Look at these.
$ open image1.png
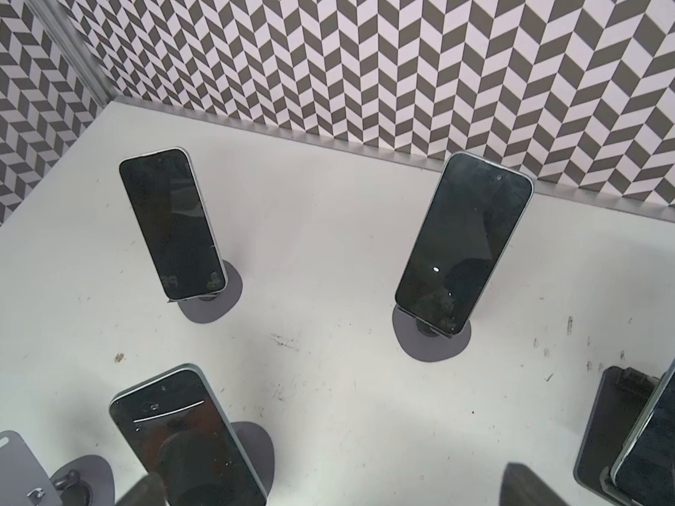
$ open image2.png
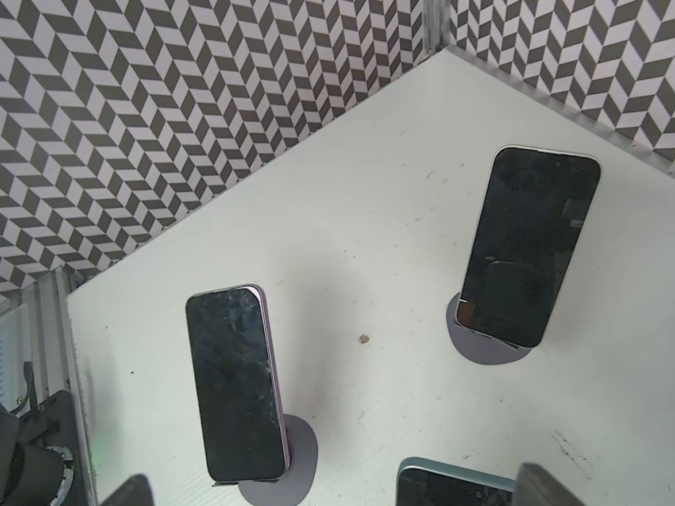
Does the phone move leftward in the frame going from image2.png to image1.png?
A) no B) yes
B)
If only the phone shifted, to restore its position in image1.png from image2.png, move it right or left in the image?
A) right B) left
B)
